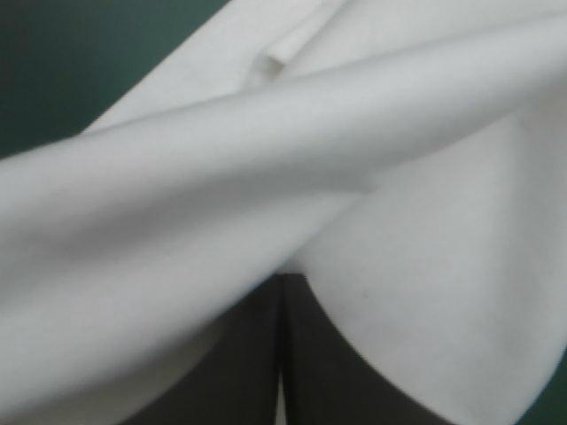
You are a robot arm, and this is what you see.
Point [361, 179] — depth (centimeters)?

11.3 centimeters, roughly.

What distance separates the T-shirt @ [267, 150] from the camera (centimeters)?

9.6 centimeters, roughly.

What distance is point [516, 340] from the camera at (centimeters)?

Looks like 12.9 centimeters.

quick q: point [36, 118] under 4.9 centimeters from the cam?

no

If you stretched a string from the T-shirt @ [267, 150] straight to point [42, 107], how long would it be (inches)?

About 2.4 inches apart.

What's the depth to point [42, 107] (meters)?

Around 0.111 meters.

